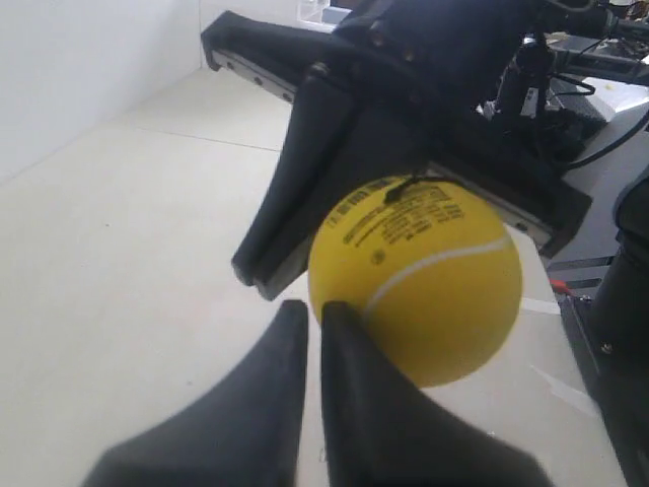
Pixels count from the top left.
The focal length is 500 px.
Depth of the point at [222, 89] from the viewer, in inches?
45.7
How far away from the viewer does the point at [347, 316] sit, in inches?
4.2
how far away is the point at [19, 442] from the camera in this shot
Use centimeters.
36.2
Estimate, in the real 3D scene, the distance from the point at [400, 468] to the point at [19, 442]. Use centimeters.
40.5
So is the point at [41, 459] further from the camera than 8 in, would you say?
Yes
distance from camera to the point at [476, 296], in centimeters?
11.8
